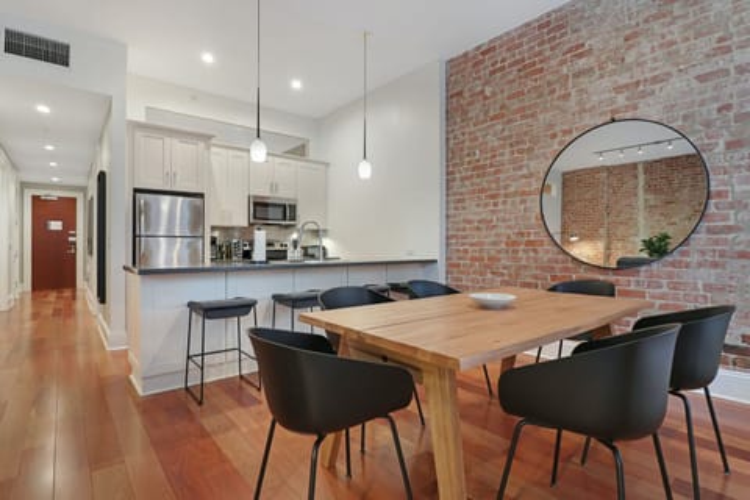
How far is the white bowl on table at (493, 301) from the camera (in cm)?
200.4
